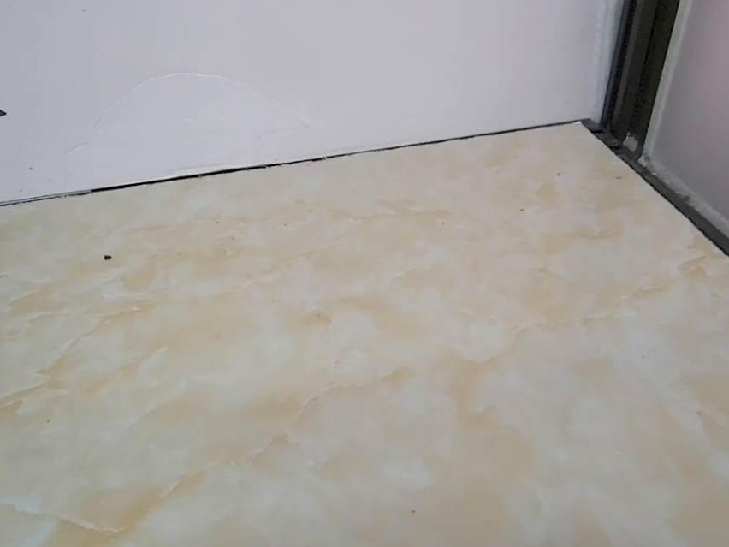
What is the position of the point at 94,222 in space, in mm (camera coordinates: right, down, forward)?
(-179, -31, 391)

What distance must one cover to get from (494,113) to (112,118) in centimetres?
30.1

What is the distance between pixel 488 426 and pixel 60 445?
7.22 inches

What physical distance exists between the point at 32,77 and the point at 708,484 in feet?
1.563

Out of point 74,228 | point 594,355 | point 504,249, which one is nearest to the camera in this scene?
point 594,355

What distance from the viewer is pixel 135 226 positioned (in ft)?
1.260

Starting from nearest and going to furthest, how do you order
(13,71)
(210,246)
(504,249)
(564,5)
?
(504,249) < (210,246) < (13,71) < (564,5)

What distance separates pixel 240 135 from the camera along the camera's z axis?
0.466m

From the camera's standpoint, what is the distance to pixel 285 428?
244 millimetres

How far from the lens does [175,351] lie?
287 millimetres

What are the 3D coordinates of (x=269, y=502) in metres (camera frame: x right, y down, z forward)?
(-0.036, 0.083, 0.216)

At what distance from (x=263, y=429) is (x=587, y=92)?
39.8cm

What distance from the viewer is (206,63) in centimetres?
44.4

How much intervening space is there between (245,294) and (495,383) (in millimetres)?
145

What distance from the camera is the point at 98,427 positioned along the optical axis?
0.253 meters

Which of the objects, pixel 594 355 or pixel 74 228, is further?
pixel 74 228

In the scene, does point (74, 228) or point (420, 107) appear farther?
point (420, 107)

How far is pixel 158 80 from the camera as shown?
1.455 ft

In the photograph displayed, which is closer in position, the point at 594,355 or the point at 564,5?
the point at 594,355

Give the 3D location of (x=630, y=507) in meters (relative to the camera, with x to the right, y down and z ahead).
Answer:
(0.098, 0.081, 0.203)

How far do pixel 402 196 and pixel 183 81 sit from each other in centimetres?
19.1

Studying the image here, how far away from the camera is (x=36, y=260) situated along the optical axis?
1.185 ft

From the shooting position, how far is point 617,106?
1.603ft
